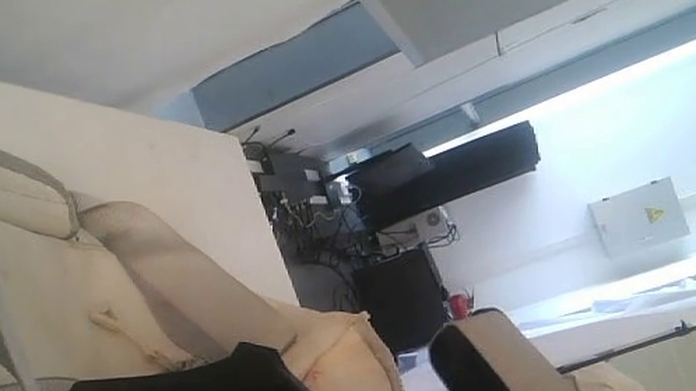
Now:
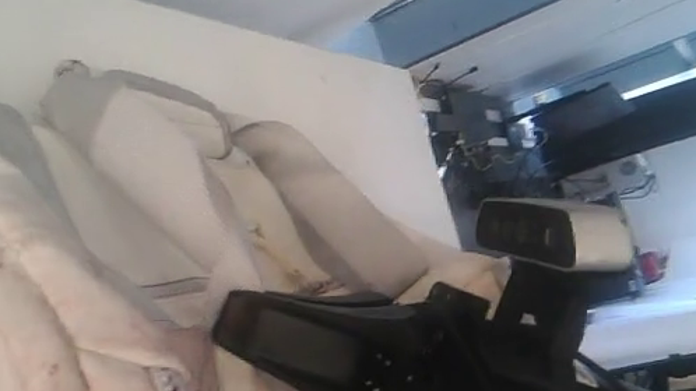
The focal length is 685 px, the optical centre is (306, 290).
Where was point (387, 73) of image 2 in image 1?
[215, 138]
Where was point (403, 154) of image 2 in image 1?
[239, 218]
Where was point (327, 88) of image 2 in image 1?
[158, 156]
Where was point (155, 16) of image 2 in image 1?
out of view
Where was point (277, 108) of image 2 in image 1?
[106, 177]
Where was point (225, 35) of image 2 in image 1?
[43, 103]
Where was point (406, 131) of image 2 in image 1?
[239, 196]
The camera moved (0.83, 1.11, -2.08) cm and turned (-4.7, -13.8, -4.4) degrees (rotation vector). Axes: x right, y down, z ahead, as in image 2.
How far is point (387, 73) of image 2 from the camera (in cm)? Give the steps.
Match in image 1: (215, 138)
Lens distortion: small
With the camera's turn undone = (215, 138) rotated by (4.7, 13.8, 4.4) degrees = (395, 77)
Disparity in x = 395 - 387 = 8 px, too small to triangulate
Estimated depth ≈ 74.5 cm
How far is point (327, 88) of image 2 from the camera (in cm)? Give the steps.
Match in image 1: (158, 156)
Lens distortion: small
With the camera's turn undone = (158, 156) rotated by (4.7, 13.8, 4.4) degrees = (337, 95)
Disparity in x = 337 - 327 = 10 px
Pixels from centre = 337 - 306 = 31 px
Depth = (focal length × move right - pixels from centre × move ahead) / disparity = (685 × 0.83 - 31 × (-2.08)) / 10 = (568.55 - (-64.48)) / 10 = 633.03 / 10 = 63.3 cm
